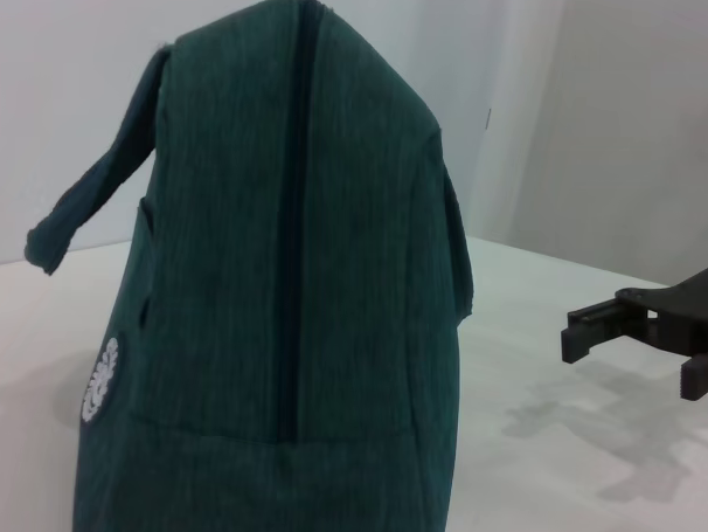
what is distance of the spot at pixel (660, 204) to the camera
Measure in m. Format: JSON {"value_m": 1.45}
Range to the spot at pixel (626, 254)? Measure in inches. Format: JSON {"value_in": 58}
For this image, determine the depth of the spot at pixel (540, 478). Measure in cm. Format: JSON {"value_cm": 34}
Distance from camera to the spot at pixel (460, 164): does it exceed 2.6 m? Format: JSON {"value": false}
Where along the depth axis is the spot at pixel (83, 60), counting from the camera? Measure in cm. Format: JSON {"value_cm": 55}
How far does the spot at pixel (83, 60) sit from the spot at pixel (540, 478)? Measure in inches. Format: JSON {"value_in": 17}
